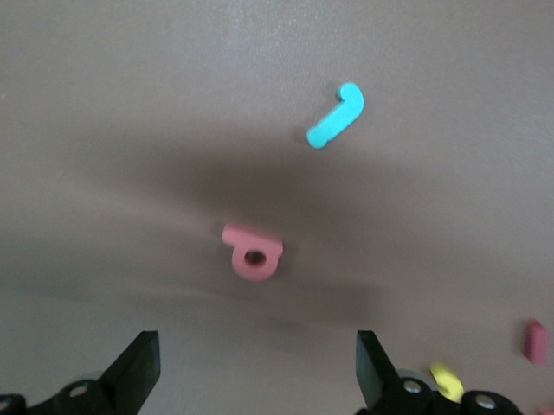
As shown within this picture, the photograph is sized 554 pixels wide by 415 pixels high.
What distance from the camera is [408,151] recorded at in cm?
17.0

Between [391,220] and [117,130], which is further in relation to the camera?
[391,220]

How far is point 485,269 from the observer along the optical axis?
194 millimetres

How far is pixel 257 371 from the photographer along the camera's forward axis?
21.0 cm

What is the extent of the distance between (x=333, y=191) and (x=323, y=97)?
0.155 feet

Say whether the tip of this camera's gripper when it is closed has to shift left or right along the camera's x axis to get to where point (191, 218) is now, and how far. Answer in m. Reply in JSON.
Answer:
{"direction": "left", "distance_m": 0.036}

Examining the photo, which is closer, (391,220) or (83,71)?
(83,71)

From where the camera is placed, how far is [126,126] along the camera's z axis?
0.160m

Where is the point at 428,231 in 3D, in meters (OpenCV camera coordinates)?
(0.082, 0.011, 0.184)

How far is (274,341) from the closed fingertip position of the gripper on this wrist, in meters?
0.043

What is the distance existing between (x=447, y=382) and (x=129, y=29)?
0.864 feet

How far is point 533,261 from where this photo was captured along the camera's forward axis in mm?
193

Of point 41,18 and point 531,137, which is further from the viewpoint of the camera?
point 531,137

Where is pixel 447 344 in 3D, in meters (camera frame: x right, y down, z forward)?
(0.106, 0.084, 0.210)

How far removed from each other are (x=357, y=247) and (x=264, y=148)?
0.244 ft

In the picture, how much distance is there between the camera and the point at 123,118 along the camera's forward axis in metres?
0.159

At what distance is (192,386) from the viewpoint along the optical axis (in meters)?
0.212

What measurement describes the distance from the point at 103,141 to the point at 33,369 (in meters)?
0.150

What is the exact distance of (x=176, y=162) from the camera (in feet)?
0.545

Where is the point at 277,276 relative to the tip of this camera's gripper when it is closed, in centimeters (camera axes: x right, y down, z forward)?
(0.9, -2.6, 2.5)

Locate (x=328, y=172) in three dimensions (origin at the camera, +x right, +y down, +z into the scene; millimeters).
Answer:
(25, -20, 171)

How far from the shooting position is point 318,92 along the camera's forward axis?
0.159 m

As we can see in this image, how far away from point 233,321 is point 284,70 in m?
0.140

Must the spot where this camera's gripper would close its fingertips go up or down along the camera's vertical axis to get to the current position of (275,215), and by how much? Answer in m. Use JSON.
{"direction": "up", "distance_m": 0.060}
